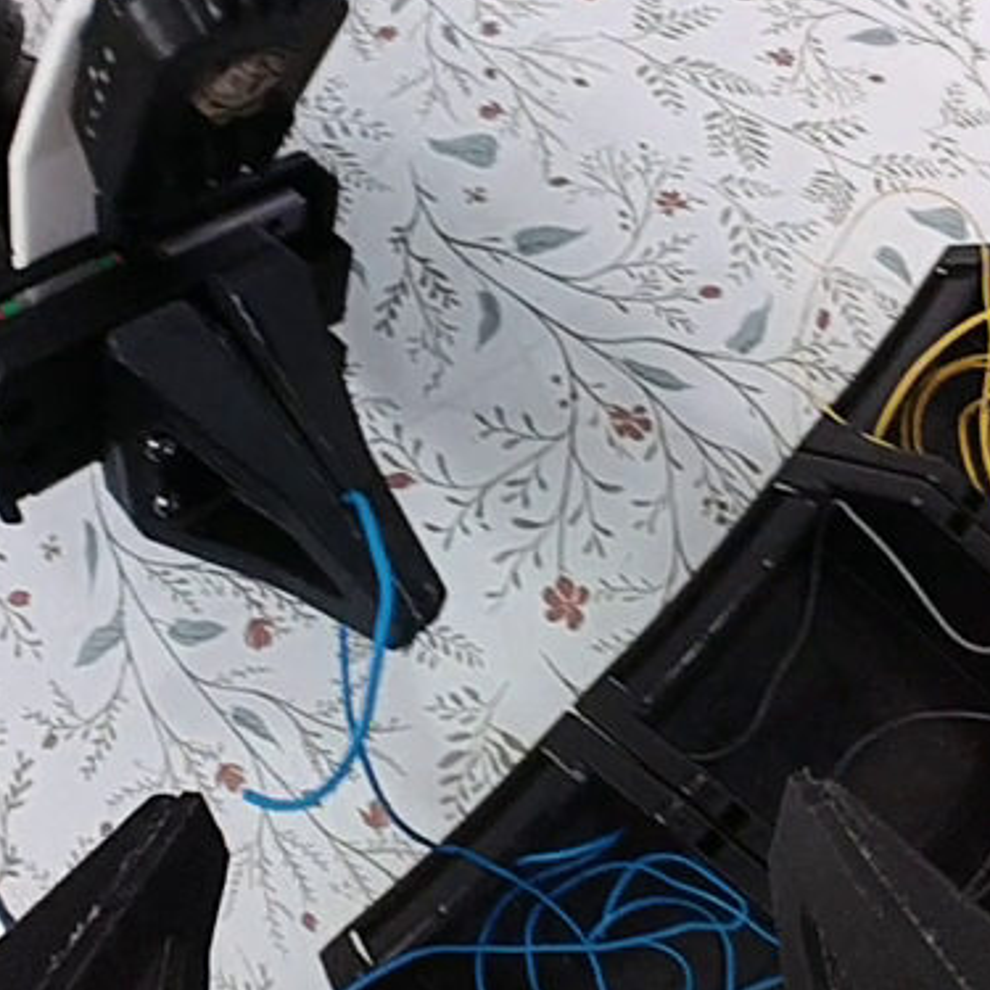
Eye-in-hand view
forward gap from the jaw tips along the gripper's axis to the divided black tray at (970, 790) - 12 cm
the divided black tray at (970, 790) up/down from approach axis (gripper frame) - 17 cm down
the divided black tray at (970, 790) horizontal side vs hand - right
